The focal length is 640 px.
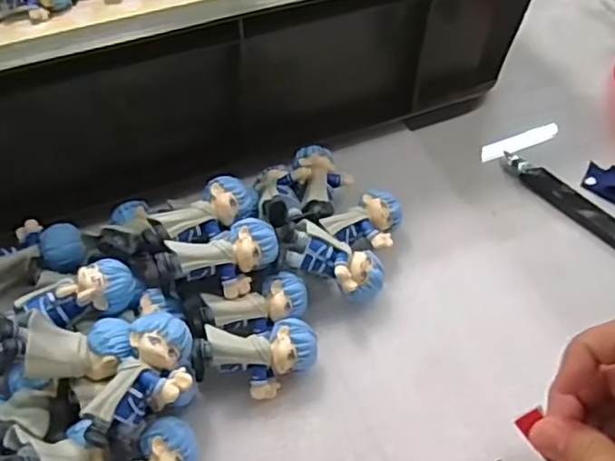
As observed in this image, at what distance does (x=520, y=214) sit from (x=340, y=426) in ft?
0.597

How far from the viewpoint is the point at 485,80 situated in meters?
0.458

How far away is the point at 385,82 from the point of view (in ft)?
1.495

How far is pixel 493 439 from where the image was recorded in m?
0.312

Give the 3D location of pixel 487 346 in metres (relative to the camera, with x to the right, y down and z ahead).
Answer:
(0.098, 0.063, 0.345)

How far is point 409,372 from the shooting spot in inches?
13.19

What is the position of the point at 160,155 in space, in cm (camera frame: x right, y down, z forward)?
(-10.2, -5.2, 44.0)

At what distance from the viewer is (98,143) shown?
41.6 cm

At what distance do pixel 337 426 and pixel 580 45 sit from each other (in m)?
0.372

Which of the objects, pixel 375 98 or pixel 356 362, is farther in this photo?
pixel 375 98

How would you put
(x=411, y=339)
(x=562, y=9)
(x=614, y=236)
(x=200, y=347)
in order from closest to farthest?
(x=200, y=347)
(x=411, y=339)
(x=614, y=236)
(x=562, y=9)

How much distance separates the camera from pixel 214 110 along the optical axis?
1.464 feet

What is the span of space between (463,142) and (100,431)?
0.994ft

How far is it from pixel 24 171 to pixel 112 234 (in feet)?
0.311

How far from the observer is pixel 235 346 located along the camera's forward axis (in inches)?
12.21

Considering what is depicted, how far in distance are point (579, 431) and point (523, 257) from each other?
0.135m

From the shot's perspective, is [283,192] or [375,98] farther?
[375,98]

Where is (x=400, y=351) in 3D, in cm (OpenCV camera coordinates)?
(5.0, 6.5, 34.2)

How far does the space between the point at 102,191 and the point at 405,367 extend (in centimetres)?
23.0

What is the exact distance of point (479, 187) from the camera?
0.419 metres

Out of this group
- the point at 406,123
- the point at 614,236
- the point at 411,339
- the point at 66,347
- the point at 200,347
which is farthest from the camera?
the point at 406,123

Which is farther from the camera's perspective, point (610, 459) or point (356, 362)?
point (356, 362)

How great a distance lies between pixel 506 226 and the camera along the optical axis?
15.63 inches
